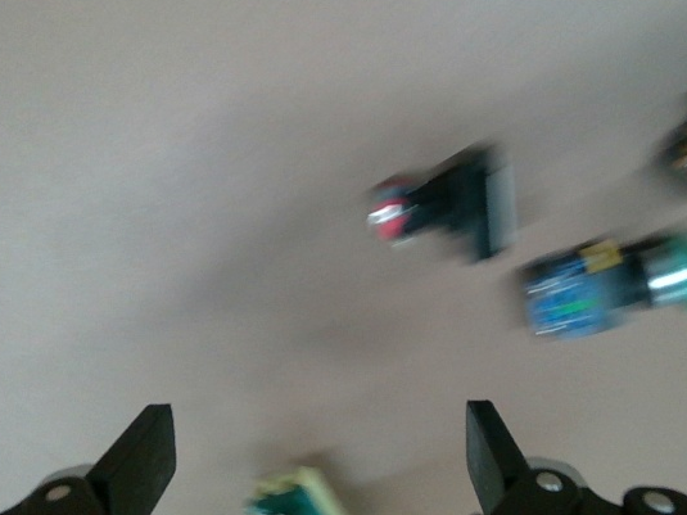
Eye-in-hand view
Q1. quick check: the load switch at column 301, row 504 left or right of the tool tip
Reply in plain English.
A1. Measured against the claw, the load switch at column 301, row 504 lies left.

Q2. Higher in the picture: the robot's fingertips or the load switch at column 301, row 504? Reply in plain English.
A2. In the picture, the robot's fingertips appear higher than the load switch at column 301, row 504.

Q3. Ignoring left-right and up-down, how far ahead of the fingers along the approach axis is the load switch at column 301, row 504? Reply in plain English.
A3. Counting only the direction the gripper points, the load switch at column 301, row 504 is ahead of the jaw tips by 13.8 cm.

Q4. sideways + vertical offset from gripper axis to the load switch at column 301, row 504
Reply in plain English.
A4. The alignment correction needed for the load switch at column 301, row 504 in the gripper's own frame is 2.2 cm left and 13.3 cm down.

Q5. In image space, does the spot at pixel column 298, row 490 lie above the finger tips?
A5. No.

